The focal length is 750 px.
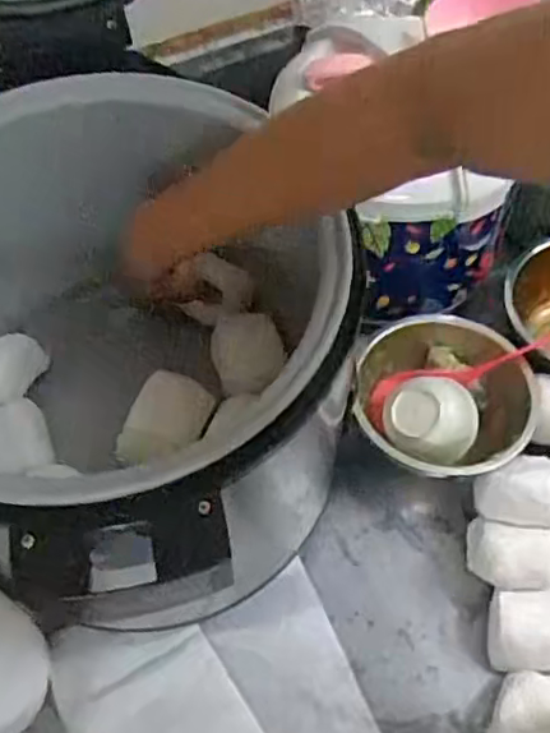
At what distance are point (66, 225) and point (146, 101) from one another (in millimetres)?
129

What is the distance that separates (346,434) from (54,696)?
35.9 centimetres

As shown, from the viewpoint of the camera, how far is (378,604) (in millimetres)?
694

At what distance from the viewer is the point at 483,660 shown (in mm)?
668

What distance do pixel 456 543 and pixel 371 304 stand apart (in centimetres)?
25.0

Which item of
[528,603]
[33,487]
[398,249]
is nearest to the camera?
[33,487]

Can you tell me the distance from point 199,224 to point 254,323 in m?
0.11

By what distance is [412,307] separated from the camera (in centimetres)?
79.8

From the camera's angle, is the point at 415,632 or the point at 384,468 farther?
the point at 384,468

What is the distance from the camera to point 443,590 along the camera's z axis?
0.70 metres

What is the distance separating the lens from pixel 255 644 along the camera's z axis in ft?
2.21

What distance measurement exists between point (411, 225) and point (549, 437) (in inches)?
9.46

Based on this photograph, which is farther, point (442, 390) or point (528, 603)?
point (442, 390)

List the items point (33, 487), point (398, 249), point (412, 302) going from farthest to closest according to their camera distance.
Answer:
point (412, 302)
point (398, 249)
point (33, 487)

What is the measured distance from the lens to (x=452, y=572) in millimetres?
713

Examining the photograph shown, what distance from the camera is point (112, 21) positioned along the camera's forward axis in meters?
0.58

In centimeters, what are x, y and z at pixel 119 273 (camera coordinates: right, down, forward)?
(-14.0, -8.3, 66.9)

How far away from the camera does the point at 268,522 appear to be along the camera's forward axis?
0.71 m

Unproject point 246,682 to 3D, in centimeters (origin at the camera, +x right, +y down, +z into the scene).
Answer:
(-2.5, 27.9, 65.8)

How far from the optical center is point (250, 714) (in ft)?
2.12

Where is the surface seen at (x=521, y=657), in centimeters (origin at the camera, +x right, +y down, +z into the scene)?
(20.6, 24.4, 64.1)

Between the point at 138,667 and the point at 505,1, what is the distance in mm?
687

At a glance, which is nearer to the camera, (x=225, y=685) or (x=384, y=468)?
(x=225, y=685)
